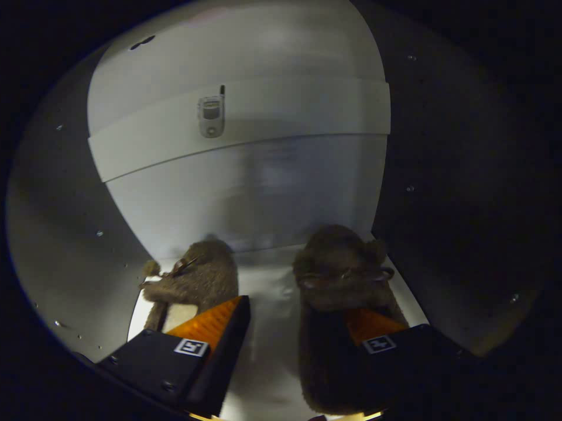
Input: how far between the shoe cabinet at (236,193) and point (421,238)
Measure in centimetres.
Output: Around 18.8 cm, point to point.
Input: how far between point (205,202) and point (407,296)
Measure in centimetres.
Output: Around 24.4 cm, point to point.
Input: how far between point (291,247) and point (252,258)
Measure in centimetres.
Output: Around 5.3 cm, point to point.
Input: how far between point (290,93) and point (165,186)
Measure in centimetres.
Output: Around 15.6 cm, point to point.
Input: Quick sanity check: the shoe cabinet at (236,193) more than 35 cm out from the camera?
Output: Nope
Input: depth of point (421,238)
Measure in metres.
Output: It's about 0.142 m away.
